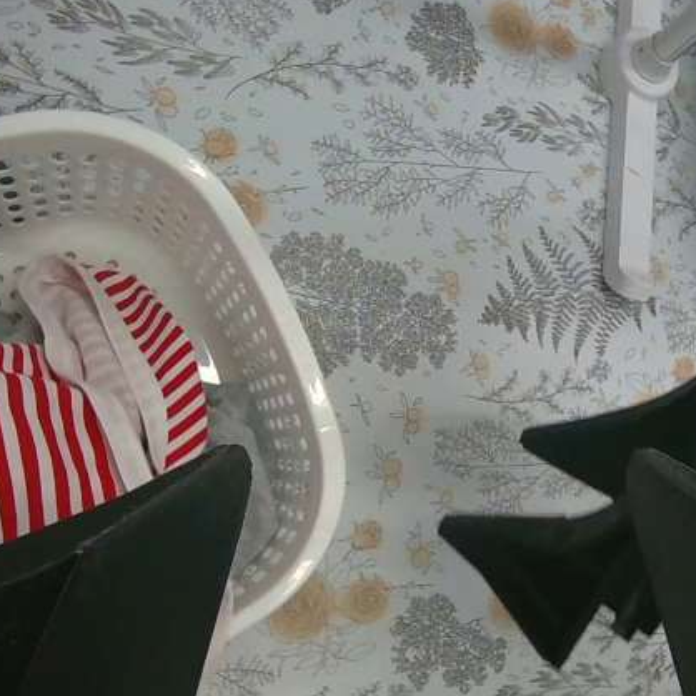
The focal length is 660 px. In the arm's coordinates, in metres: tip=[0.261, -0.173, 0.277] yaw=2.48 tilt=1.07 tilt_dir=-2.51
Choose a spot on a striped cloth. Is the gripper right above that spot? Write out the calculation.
Striped cloth: at (47, 428)
Spot straight below the gripper: (244, 468)
Offset right in the image ≈ -0.095 m
Offset up in the image ≈ 0.016 m
Image right, in the arm's axes = (cos(yaw), sin(yaw)) = (cos(2.48), sin(2.48)) = (-0.789, 0.614)
Image up, in the arm's axes = (-sin(yaw), cos(yaw)) = (-0.614, -0.789)
Move = offset right · image right + offset up · image up = -0.095 · (-0.789, 0.614) + 0.016 · (-0.614, -0.789) = (0.065, -0.071) m
New position = tip + move = (0.261, -0.173) + (0.065, -0.071) = (0.326, -0.244) m
Length of the move = √(0.065² + (-0.071)²) = 0.096 m
Lined up (within 0.02 m)? 0.096 ≥ 0.02, so no
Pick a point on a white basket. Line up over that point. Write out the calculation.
White basket: at (92, 187)
Spot straight below the gripper: (244, 468)
Offset right in the image ≈ -0.087 m
Offset up in the image ≈ 0.133 m
Image right, in the arm's axes = (cos(yaw), sin(yaw)) = (cos(2.48), sin(2.48)) = (-0.789, 0.614)
Image up, in the arm's axes = (-sin(yaw), cos(yaw)) = (-0.614, -0.789)
Move = offset right · image right + offset up · image up = -0.087 · (-0.789, 0.614) + 0.133 · (-0.614, -0.789) = (-0.013, -0.158) m
New position = tip + move = (0.261, -0.173) + (-0.013, -0.158) = (0.248, -0.331) m
Length of the move = √((-0.013)² + (-0.158)²) = 0.159 m
Lined up before the move (within 0.02 m)? 0.159 ≥ 0.02, so no
